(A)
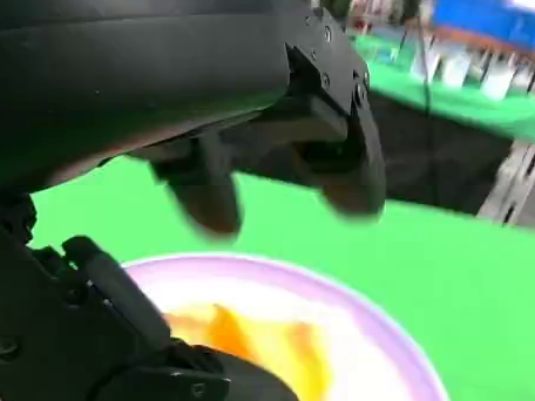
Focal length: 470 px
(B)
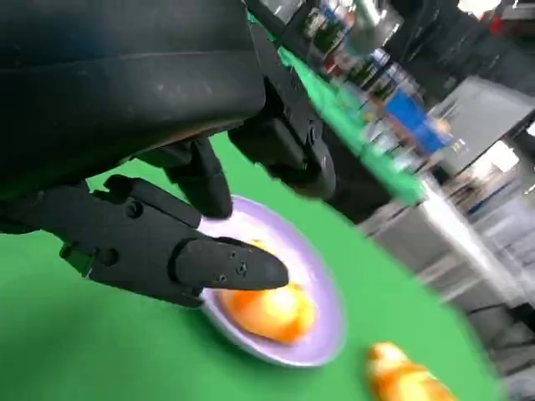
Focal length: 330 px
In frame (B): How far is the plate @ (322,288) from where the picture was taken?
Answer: 380 mm
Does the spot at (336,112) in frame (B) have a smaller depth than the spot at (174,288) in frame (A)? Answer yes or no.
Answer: no
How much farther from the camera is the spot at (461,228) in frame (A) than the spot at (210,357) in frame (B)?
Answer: 207 mm
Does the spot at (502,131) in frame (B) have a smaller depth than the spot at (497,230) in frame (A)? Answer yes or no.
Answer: no
